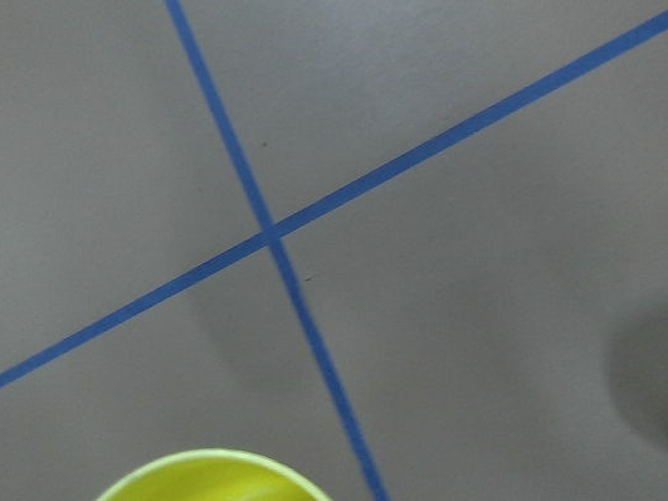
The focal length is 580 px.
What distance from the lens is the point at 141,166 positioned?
419mm

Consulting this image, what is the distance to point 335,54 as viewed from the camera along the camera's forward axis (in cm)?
38.8

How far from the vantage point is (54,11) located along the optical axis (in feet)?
1.455

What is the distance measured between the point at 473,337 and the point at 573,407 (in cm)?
6.8

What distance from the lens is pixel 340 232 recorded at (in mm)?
381

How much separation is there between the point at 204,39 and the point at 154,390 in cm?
25.2

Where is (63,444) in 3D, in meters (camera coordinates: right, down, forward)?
(-0.201, 0.145, 0.421)

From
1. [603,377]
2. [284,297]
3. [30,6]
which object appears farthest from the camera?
[30,6]

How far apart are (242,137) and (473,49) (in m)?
0.161

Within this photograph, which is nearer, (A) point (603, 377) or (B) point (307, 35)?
(A) point (603, 377)

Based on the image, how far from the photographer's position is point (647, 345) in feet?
1.099

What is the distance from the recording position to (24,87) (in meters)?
0.446

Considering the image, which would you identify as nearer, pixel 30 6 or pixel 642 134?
pixel 642 134

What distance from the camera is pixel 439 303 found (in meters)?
0.363

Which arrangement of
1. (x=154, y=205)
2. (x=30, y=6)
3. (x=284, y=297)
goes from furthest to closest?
(x=30, y=6), (x=154, y=205), (x=284, y=297)

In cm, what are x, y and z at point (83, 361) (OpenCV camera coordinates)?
(-18.5, 8.2, 42.1)

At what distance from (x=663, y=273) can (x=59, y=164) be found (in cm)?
41.5

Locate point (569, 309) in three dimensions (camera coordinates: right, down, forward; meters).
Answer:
(0.139, 0.035, 0.346)

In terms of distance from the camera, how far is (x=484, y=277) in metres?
0.358

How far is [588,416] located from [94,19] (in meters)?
0.435

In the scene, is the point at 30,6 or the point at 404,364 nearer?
the point at 404,364

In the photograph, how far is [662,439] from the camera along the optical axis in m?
0.331

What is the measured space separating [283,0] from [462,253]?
0.688ft
